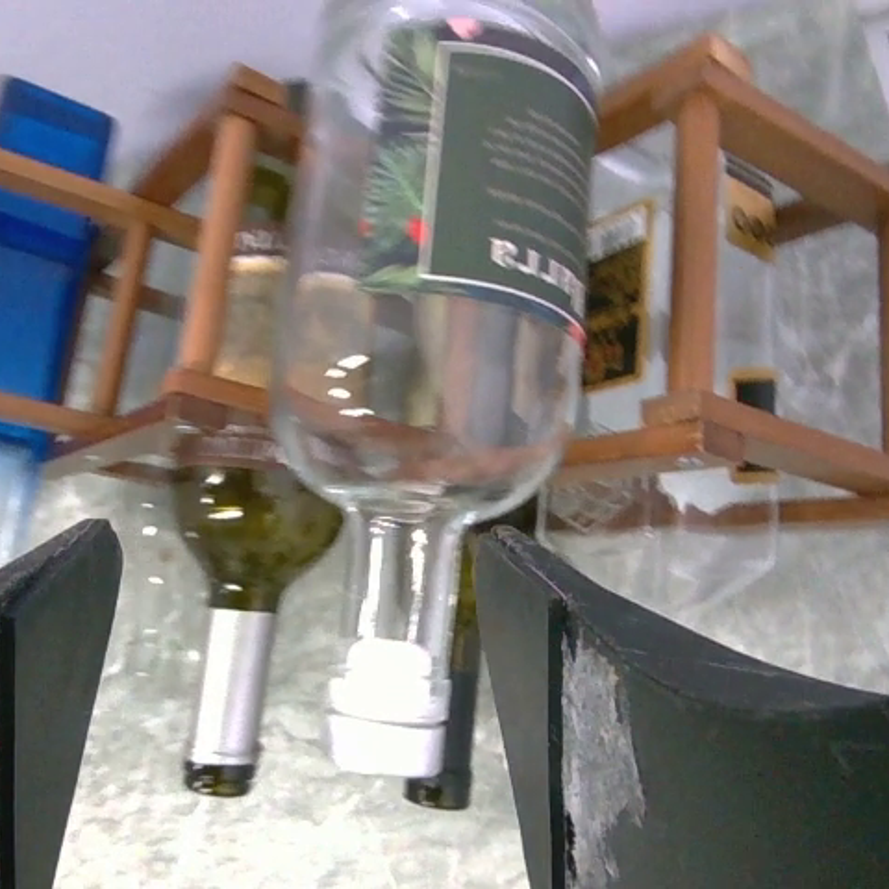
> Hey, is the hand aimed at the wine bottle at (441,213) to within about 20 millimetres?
No.
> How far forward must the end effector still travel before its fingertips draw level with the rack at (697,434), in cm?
~5.7 centimetres.
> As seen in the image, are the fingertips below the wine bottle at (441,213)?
Yes.
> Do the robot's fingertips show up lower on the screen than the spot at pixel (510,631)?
No.
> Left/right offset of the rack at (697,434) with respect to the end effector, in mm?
104 millimetres to the right.
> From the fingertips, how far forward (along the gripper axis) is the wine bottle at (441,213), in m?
~0.094 metres.
